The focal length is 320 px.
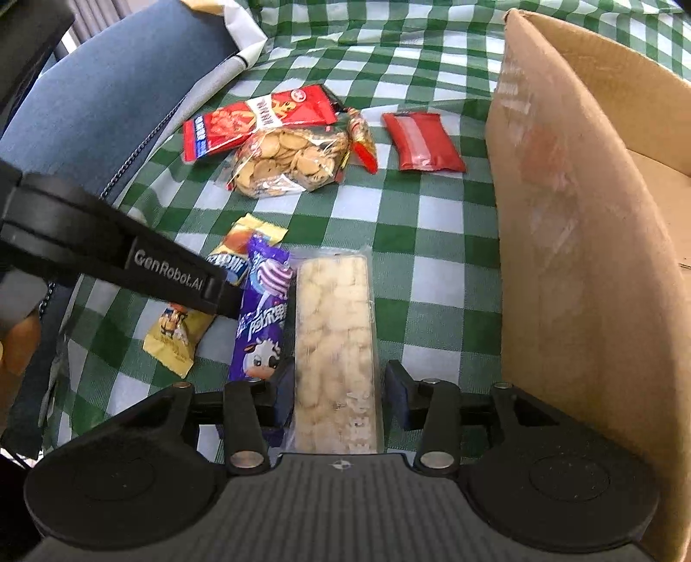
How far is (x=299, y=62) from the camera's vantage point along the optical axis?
1.108ft

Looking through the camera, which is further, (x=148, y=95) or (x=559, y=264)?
(x=148, y=95)

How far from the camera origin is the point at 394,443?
14.3 cm

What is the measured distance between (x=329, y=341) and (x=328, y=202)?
0.427 ft

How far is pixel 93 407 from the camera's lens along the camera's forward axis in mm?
161

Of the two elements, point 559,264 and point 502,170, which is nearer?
point 559,264

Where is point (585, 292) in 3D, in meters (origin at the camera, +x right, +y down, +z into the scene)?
(0.081, 0.001, 0.085)

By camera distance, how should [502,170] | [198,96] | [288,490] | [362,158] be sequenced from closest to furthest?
[288,490], [502,170], [362,158], [198,96]

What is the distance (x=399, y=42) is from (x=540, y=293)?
1.353 feet

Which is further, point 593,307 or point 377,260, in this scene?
point 377,260

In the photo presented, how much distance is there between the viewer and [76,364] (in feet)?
0.548

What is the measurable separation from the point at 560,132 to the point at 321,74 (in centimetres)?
31.6

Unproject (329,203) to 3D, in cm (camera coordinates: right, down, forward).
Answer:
(-0.8, -6.3, 23.4)

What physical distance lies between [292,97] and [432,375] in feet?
0.890

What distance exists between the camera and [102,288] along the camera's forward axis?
0.192 m

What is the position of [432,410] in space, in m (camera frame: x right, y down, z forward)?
(0.023, 0.031, 0.077)

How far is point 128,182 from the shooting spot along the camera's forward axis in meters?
0.260

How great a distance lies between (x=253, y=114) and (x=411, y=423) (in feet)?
0.941

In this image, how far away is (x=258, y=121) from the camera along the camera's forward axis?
26.0cm

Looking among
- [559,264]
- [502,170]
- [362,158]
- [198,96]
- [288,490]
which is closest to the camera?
[288,490]

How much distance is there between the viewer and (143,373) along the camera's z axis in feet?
0.594

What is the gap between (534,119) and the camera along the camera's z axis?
0.128 meters

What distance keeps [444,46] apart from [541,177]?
357 millimetres
